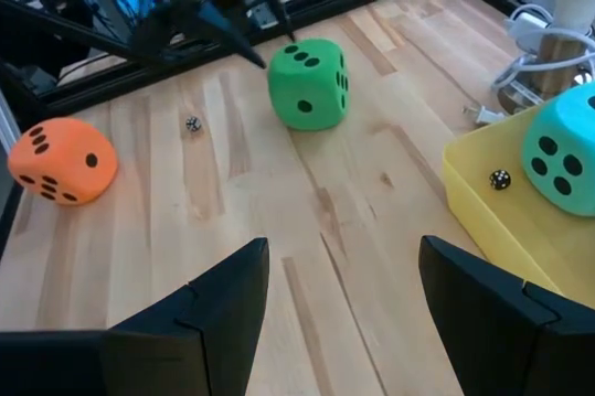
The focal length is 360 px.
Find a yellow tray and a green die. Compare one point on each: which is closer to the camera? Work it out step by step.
Yellow tray: at (561, 249), depth ≈ 29.6 cm
Green die: at (309, 88), depth ≈ 38.3 cm
Comparison: 29.6 < 38.3
Closer to the camera: yellow tray
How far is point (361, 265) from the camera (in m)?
0.32
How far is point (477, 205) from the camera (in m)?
0.28
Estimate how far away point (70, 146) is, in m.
0.41
